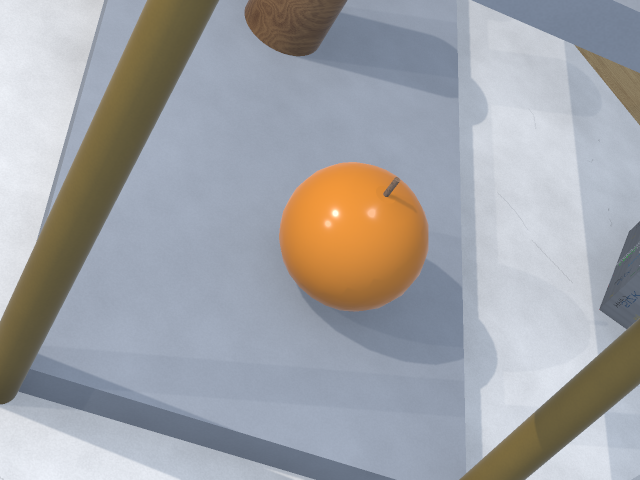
Q: What is the Euclidean distance between the point at <408, 199> and the point at <5, 277>?
A) 53.9 cm
B) 16.6 cm
C) 97.1 cm
D) 29.9 cm
A: B
Q: distance from camera to the point at <335, 282>?
A) 50.5 cm
B) 101.6 cm
A: A
Q: I want to know how far the point at <551, 172> is from the point at <335, 282>.
A) 33.8 cm
B) 16.1 cm
C) 23.3 cm
A: C
Q: does the camera sit more than 40 cm from the point at <154, 140>
A) Yes
B) No
A: A
Q: The point at <408, 199> — depth?
A) 25.8 cm
B) 51.5 cm
A: B
